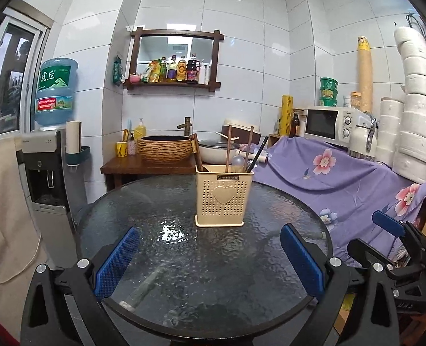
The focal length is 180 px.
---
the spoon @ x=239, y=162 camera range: 47.9 cm
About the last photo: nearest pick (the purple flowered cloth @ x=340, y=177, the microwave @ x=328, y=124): The purple flowered cloth
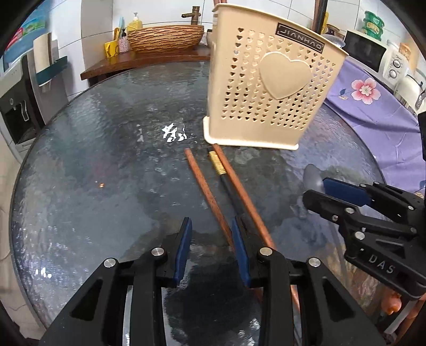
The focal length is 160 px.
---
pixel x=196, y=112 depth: 23.7 cm
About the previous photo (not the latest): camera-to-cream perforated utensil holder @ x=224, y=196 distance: 43.6 cm
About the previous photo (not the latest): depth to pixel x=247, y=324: 19.3 cm
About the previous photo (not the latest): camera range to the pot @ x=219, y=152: 102.6 cm
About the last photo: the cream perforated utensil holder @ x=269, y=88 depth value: 13.3 cm
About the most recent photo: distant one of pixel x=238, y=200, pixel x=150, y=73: Pixel x=150, y=73
